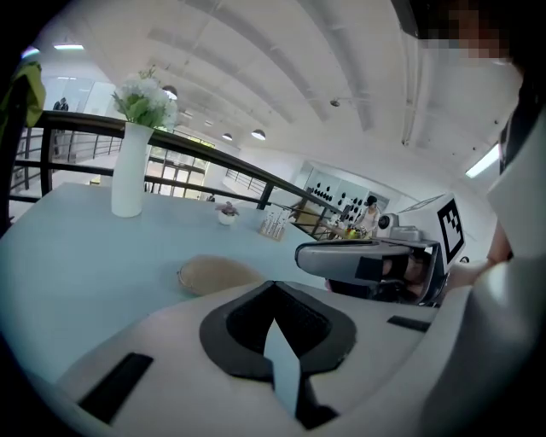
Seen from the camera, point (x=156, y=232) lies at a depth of 25.7 centimetres.
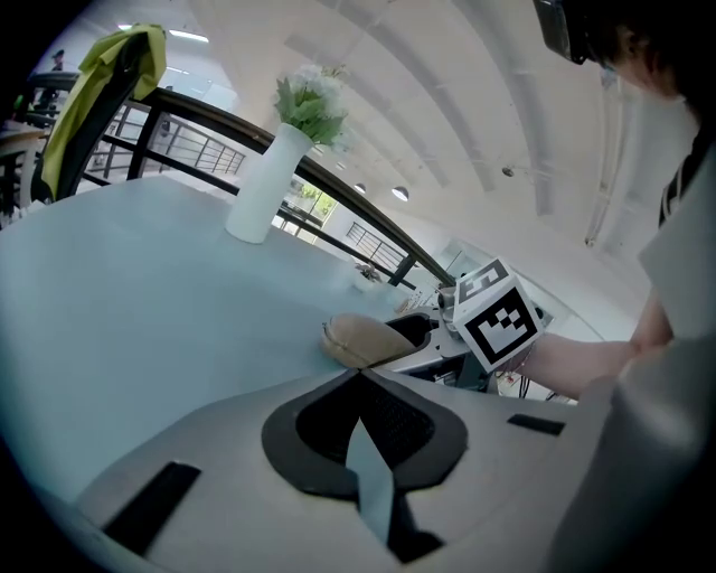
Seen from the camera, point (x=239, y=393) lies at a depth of 10.1 centimetres.
